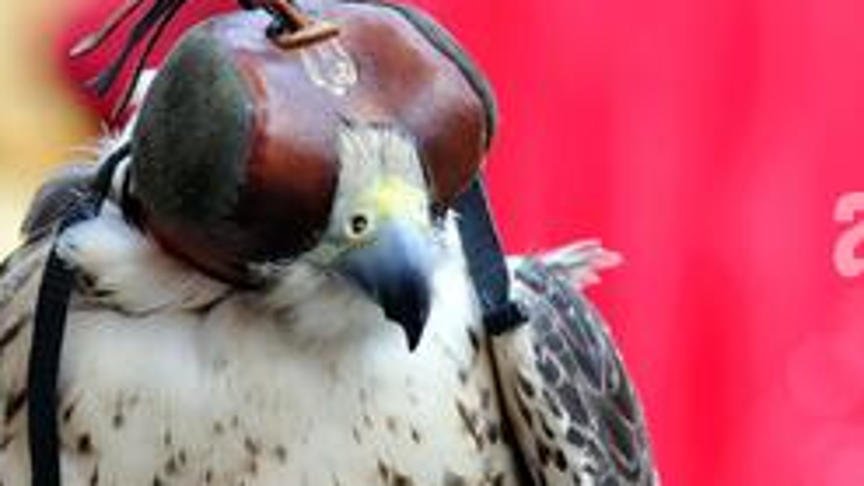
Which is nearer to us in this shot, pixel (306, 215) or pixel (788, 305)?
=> Pixel (306, 215)
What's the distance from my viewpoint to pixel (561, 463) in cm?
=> About 101.5 centimetres
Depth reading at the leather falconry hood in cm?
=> About 91.8 centimetres
